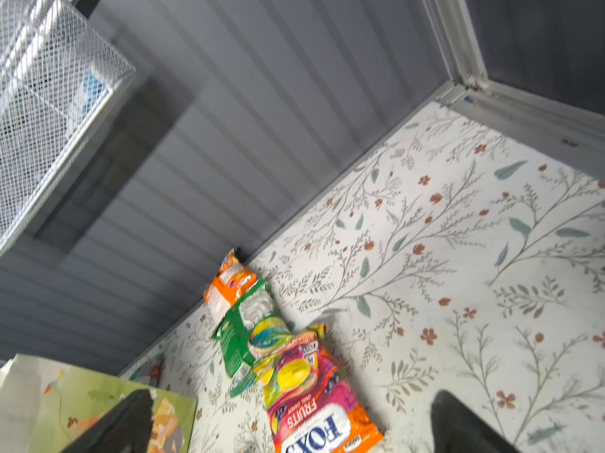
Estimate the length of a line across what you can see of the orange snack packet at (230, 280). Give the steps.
True span ≈ 11.0 cm
Endpoints: (207, 305), (244, 266)
Span in pixels = √((244 − 207)² + (305 − 266)²) = 54 px
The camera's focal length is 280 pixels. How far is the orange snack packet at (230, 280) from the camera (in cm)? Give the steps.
Distance = focal length × true span / span in pixels = 280 × 11.0 / 54 = 57.0 cm
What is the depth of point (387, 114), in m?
0.533
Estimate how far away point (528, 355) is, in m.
0.242
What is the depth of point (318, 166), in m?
0.569
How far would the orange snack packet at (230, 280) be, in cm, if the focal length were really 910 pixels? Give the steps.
Distance = focal length × true span / span in pixels = 910 × 11.0 / 54 = 185.4 cm
